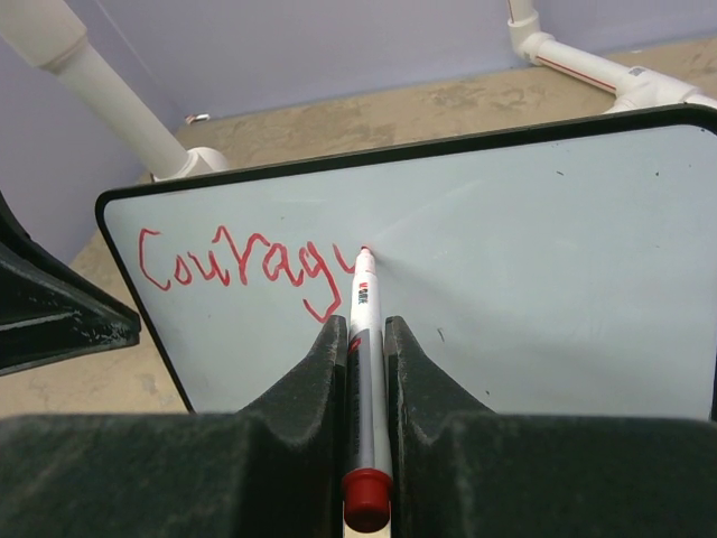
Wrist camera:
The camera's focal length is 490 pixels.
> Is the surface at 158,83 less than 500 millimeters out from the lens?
no
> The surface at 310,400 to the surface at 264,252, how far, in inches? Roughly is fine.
6 inches
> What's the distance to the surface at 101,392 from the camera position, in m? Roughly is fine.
0.49 meters
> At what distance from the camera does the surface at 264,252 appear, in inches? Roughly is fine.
9 inches
